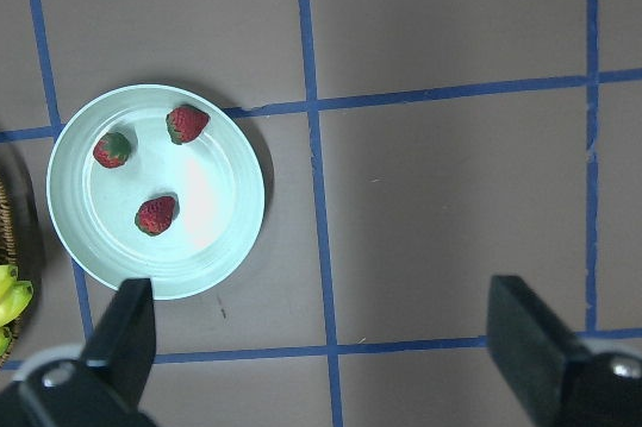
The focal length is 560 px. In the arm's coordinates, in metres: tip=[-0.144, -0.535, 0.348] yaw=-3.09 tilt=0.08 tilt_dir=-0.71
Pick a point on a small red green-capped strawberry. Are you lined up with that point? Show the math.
Small red green-capped strawberry: at (187, 121)
Where the gripper would land: (324, 138)
Error right in the image ~ -0.116 m
Error up in the image ~ 0.019 m
Image right, in the arm's axes = (cos(yaw), sin(yaw)) = (cos(-3.09), sin(-3.09)) = (-0.999, -0.052)
Image up, in the arm's axes = (-sin(yaw), cos(yaw)) = (0.052, -0.999)
Move = error right * image right + error up * image up = -0.116 * (-0.999, -0.052) + 0.019 * (0.052, -0.999) = (0.117, -0.013) m
Target = tip + move = (-0.144, -0.535) + (0.117, -0.013) = (-0.027, -0.548) m
Distance to move = sqrt(0.117**2 + (-0.013)**2) = 0.118 m
Lined up (within 0.02 m)? 0.118 >= 0.02, so no
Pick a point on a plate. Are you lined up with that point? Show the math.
Plate: at (211, 173)
Where the gripper would land: (324, 138)
Error right in the image ~ -0.103 m
Error up in the image ~ -0.031 m
Image right, in the arm's axes = (cos(yaw), sin(yaw)) = (cos(-3.09), sin(-3.09)) = (-0.999, -0.052)
Image up, in the arm's axes = (-sin(yaw), cos(yaw)) = (0.052, -0.999)
Move = error right * image right + error up * image up = -0.103 * (-0.999, -0.052) + (-0.031) * (0.052, -0.999) = (0.101, 0.036) m
Target = tip + move = (-0.144, -0.535) + (0.101, 0.036) = (-0.043, -0.499) m
Distance to move = sqrt(0.101**2 + 0.036**2) = 0.107 m
Lined up (within 0.02 m)? 0.107 >= 0.02, so no
